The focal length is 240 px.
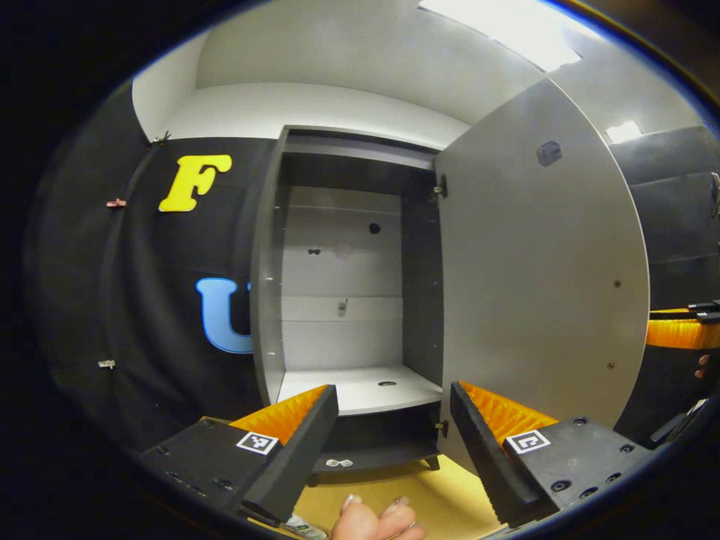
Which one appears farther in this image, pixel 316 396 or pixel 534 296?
pixel 534 296

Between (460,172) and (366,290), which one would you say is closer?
(460,172)

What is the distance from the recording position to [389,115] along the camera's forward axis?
1317 millimetres

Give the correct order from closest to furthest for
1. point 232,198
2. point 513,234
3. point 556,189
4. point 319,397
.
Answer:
point 319,397, point 556,189, point 513,234, point 232,198

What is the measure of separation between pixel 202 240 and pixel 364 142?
0.723m

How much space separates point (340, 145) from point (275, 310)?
18.00 inches

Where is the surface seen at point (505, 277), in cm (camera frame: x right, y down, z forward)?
(21.8, 1.2, 31.2)

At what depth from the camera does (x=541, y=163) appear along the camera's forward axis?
23.5 cm

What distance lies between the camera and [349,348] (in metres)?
0.686

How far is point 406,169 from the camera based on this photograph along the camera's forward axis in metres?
0.529

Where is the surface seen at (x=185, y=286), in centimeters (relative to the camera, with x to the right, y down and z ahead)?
(-67.0, 6.8, 73.9)

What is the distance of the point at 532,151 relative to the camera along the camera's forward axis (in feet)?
0.815

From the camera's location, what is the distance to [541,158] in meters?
0.234

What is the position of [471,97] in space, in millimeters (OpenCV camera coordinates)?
(763, -1483, 1206)

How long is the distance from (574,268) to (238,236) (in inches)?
38.74

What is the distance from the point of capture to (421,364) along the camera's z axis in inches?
22.56

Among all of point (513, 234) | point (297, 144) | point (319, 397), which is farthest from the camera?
point (297, 144)

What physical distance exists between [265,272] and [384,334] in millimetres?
437

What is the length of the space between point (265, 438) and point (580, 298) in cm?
32.2

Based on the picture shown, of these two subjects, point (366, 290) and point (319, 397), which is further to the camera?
point (366, 290)

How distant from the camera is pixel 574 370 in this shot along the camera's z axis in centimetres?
17.7

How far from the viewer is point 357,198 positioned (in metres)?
0.767

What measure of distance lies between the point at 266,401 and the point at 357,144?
0.622 meters
